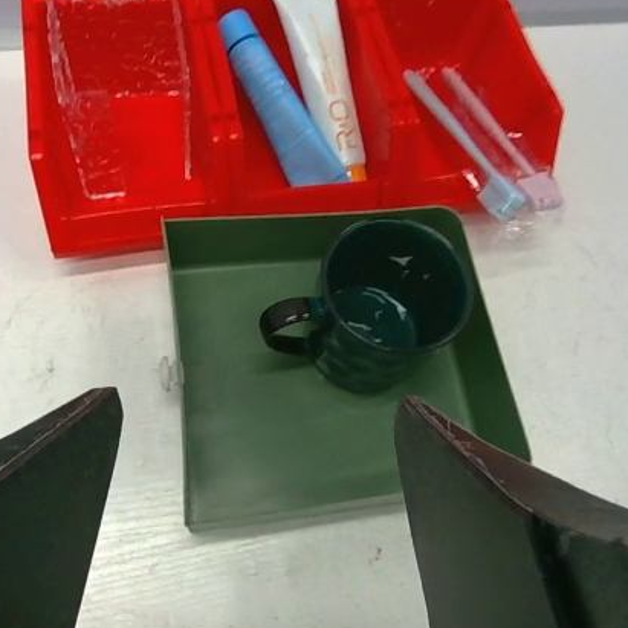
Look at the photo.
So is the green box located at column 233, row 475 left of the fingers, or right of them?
That's left.
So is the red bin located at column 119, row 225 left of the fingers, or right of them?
That's left.
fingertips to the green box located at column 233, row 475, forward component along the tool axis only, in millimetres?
Close to 88 millimetres.
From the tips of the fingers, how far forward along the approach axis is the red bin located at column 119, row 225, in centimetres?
Around 22.3 centimetres to go.
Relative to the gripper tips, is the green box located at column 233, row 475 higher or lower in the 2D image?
The green box located at column 233, row 475 is lower in the 2D image.
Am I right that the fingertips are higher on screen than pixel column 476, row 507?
Yes.
